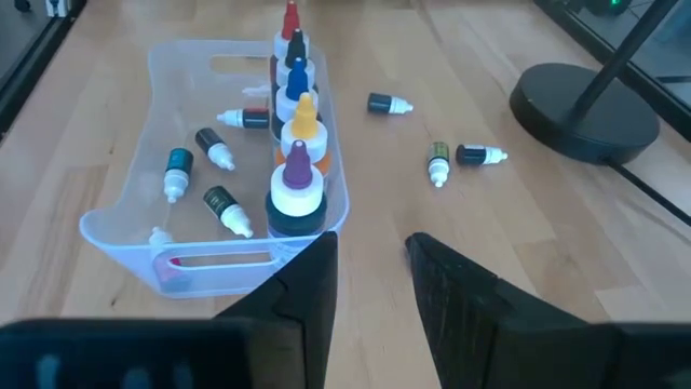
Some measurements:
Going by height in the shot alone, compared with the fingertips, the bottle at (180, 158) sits higher.
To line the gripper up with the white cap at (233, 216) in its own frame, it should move 0.091 m left and 0.049 m down.
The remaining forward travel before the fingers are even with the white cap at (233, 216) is 0.138 m.
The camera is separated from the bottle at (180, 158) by 0.285 m.
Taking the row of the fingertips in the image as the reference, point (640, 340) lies below it.
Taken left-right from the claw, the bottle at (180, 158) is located 0.144 m left.
